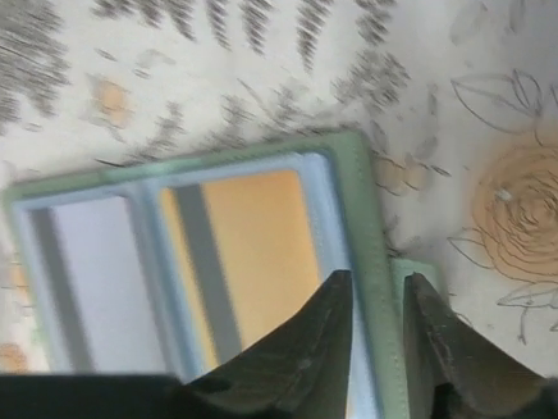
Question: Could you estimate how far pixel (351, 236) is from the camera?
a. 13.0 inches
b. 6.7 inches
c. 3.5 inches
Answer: b

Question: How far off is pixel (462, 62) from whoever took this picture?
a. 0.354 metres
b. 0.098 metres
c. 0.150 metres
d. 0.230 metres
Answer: c

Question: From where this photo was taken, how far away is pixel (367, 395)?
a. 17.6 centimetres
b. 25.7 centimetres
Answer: a

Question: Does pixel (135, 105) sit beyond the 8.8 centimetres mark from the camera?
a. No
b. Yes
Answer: b

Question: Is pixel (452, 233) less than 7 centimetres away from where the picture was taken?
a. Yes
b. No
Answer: b

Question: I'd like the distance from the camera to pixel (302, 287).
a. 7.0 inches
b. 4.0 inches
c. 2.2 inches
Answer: a

